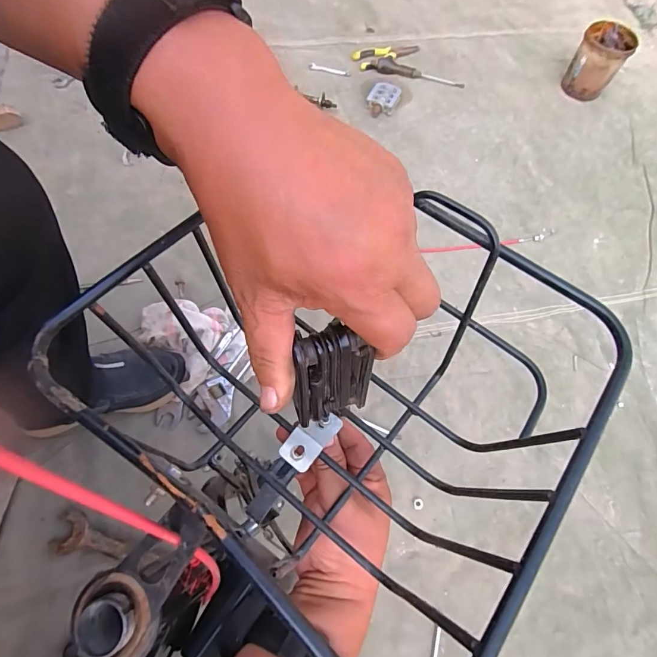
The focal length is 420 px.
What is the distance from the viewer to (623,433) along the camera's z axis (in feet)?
2.38

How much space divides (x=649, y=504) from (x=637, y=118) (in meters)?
0.93

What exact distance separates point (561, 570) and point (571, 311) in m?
0.46

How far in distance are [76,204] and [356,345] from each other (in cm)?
86.2

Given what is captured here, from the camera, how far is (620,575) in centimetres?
62.6

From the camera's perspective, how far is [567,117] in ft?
3.47

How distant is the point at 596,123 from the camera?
41.11 inches

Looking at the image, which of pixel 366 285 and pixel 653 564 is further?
pixel 653 564

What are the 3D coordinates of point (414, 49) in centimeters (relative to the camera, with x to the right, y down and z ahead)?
(22.7, -73.6, 112.0)

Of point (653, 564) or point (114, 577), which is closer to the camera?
point (114, 577)

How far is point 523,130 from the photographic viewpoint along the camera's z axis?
3.392ft

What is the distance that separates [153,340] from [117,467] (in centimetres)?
20.9

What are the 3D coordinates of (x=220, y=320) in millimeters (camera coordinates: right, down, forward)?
(-194, -14, 749)

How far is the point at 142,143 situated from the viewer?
0.18 m

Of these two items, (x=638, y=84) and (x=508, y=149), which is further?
(x=638, y=84)

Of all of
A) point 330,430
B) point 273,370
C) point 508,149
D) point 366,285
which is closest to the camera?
point 366,285

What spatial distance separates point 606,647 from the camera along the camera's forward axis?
1.921 ft

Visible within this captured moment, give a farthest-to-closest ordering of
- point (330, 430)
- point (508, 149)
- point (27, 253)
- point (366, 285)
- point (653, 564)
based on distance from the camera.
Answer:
point (508, 149) → point (653, 564) → point (27, 253) → point (330, 430) → point (366, 285)

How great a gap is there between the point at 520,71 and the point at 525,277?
653 mm

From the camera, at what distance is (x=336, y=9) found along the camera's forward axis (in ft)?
3.85

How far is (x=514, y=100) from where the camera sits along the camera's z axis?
3.592 ft

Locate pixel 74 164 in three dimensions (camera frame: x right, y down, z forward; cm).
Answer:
(-55.0, -35.4, 91.0)

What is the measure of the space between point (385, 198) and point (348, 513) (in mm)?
226
